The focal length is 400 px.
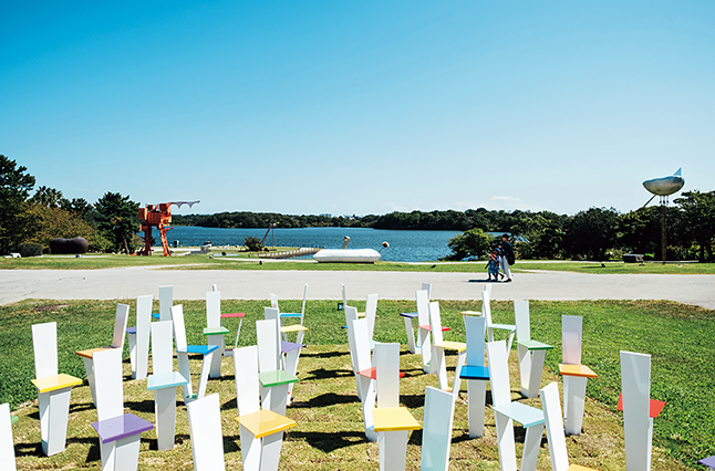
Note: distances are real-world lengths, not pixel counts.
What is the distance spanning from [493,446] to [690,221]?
40396mm

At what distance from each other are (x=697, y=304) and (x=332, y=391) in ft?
42.2

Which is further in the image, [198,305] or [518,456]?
[198,305]

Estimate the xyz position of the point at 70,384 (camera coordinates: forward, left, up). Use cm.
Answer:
(402, 291, -151)

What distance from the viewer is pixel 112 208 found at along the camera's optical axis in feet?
214

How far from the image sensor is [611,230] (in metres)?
44.2

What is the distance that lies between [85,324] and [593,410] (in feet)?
35.4

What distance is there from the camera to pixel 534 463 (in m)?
3.11

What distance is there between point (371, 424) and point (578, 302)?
36.6 feet

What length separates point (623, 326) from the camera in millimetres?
9594

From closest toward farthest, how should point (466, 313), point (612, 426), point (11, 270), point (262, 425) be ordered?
point (262, 425) < point (612, 426) < point (466, 313) < point (11, 270)

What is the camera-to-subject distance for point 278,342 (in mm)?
4562

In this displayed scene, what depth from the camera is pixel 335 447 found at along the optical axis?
418cm

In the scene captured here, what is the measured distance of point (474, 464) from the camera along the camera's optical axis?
3838mm

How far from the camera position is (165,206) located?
47656 millimetres

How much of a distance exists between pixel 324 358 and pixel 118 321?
350 centimetres

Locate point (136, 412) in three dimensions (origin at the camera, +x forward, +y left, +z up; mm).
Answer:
(5008, 2788, -2243)

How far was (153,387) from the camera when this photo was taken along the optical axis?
3895mm

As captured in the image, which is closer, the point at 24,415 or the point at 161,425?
the point at 161,425

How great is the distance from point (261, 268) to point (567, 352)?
20.5 metres

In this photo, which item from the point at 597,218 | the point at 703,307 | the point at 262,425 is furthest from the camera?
the point at 597,218

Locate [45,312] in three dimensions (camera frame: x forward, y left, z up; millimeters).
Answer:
(11320, 8891, -2195)

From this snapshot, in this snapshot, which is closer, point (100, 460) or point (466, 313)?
point (100, 460)
